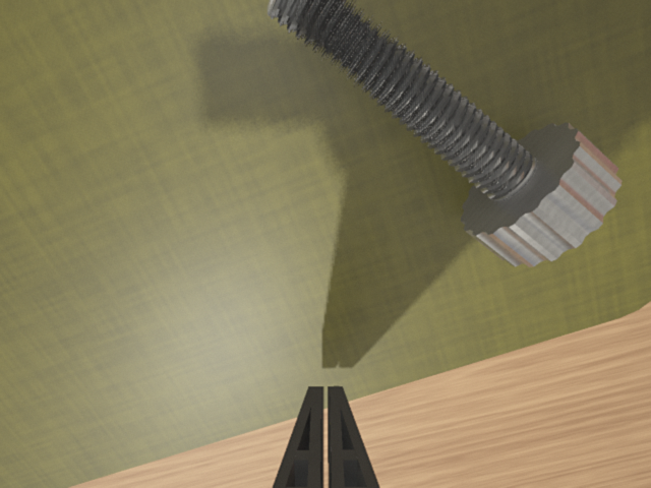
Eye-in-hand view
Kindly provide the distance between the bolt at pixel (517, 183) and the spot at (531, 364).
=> A straight line from the bolt at pixel (517, 183) to the spot at (531, 364) would be 2.6 in long.
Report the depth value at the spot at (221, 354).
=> The camera is separated from the spot at (221, 354) by 4.6 in.
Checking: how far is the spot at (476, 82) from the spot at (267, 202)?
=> The actual distance between the spot at (476, 82) and the spot at (267, 202) is close to 2.2 in.
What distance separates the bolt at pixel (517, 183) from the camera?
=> The distance from the camera to the bolt at pixel (517, 183) comes out to 3.1 in.
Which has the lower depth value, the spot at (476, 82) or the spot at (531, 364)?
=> Weighing the spot at (476, 82) against the spot at (531, 364) for camera distance, the nearer is the spot at (476, 82).
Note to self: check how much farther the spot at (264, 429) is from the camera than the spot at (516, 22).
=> The difference in camera distance, the spot at (264, 429) minus the spot at (516, 22), is 1.6 in.
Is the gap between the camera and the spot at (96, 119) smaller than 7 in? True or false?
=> True.
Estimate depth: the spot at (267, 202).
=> Seen from the camera, the spot at (267, 202) lies at a depth of 4.0 in.
